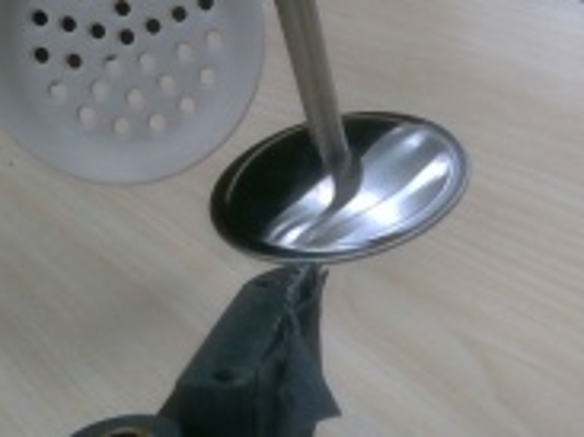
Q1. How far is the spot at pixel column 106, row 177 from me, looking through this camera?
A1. I'd say 0.263 m.

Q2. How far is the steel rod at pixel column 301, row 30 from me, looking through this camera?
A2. I'd say 0.344 m.

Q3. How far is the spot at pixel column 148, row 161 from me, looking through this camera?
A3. I'd say 0.263 m.

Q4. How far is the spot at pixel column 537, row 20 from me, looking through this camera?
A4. I'd say 0.512 m.

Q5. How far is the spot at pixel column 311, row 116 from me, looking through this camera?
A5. I'd say 0.373 m.

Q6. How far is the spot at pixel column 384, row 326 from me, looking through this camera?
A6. I'd say 0.300 m.

